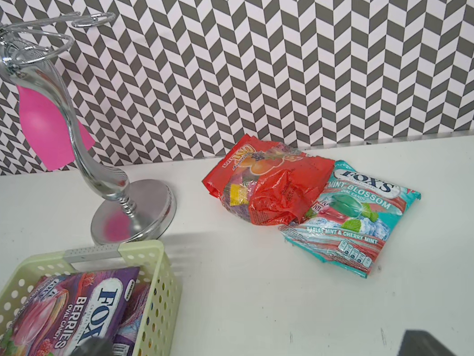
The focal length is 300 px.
- Check whether the red candy bag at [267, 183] lies right of the TCP. Format: JSON
- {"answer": true}
- Would the basket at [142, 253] remain out ahead of the end effector after it moves 100mm forward? Format: JSON
- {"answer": true}
- The basket sideways from the fingers: how far in millimeters? Format: JSON Positive means right.
- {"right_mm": -115}
